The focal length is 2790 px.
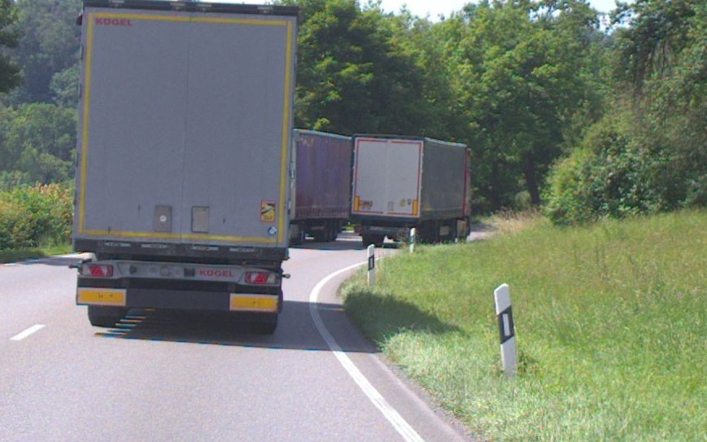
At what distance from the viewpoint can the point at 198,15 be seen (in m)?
32.0

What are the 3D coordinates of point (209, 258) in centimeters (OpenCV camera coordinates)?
(-184, 47, 3544)

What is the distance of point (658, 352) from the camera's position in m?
27.9

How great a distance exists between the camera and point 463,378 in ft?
79.6

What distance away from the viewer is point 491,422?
20.5 metres

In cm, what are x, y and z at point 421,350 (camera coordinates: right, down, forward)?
(73, 139, 3029)

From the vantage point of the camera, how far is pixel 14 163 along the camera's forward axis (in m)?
72.9

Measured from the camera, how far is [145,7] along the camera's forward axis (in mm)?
31940

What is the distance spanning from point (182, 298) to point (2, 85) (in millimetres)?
41373

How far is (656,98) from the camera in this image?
7495cm

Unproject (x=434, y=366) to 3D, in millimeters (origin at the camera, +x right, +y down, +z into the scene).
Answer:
(792, 1420, 27454)

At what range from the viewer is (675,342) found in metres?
27.0

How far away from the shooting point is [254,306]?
104ft
